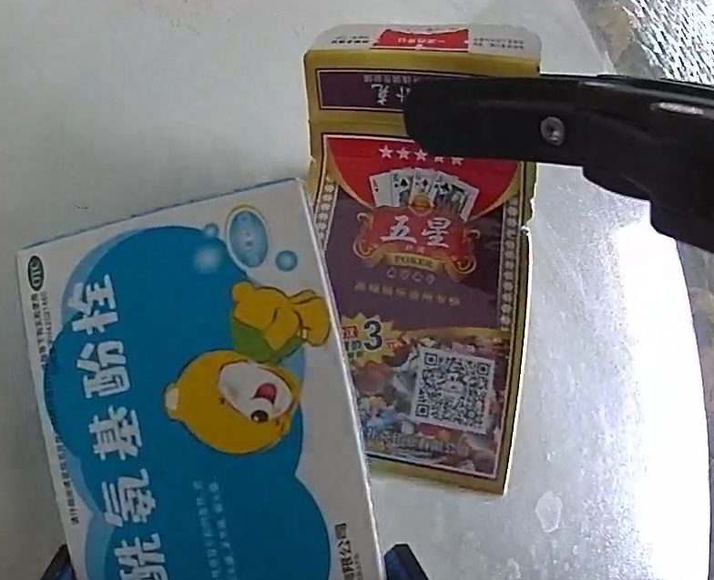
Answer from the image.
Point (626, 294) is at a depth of 23 cm.
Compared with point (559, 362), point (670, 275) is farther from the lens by 5 cm.
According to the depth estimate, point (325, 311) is 11 cm from the camera.
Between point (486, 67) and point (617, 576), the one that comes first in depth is point (486, 67).
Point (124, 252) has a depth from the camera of 10 cm.
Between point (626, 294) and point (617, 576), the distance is 12 cm.
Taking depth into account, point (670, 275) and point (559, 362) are 11 cm apart.
